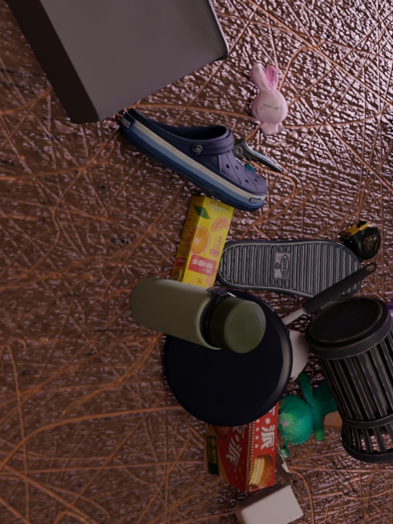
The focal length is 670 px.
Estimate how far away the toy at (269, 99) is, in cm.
105.9
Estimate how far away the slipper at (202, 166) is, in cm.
94.9
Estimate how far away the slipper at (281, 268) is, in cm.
110.4
